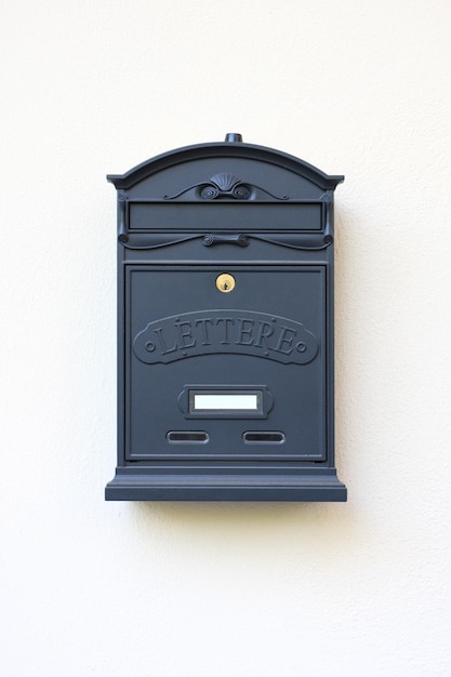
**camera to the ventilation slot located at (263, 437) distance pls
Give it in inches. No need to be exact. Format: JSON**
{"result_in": 45}

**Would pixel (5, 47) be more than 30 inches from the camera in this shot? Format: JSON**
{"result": true}

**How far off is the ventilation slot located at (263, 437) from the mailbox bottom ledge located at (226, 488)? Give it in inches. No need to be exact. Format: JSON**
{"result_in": 3}

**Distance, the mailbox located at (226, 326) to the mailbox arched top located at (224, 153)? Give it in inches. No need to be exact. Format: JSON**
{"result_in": 8}

